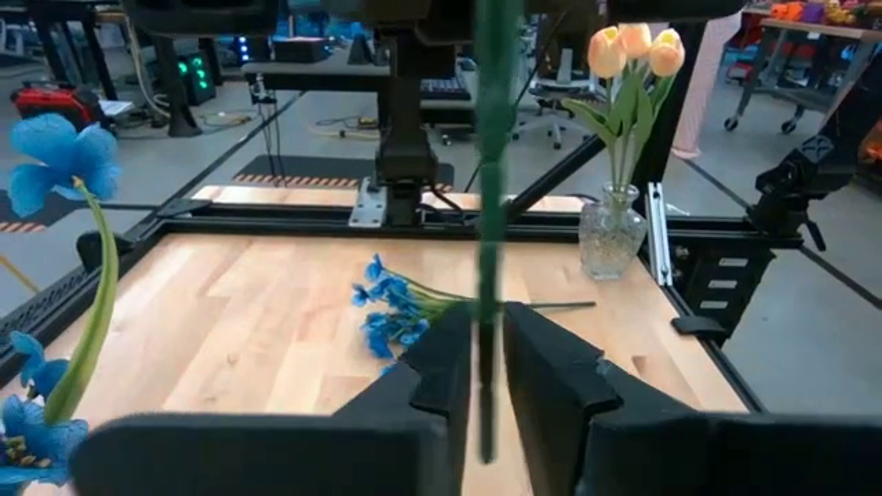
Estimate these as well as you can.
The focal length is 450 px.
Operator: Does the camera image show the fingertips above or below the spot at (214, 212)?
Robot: The fingertips appear below the spot at (214, 212) in the camera image.
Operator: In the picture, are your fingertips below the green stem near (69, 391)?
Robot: No.
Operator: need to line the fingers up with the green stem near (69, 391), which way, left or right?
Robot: Should be left.
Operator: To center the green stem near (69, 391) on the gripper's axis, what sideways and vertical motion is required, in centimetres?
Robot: It's 11.9 cm to the left and 2.7 cm down.
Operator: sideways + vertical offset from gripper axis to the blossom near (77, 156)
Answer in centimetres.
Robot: In gripper coordinates, pointing the fingers straight at the blossom near (77, 156) calls for a shift of 13.4 cm to the left and 3.5 cm up.
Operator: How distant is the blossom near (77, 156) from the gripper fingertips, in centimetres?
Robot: My estimate: 14.8 cm.
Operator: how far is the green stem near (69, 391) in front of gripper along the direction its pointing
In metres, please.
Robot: Approx. 0.010 m.
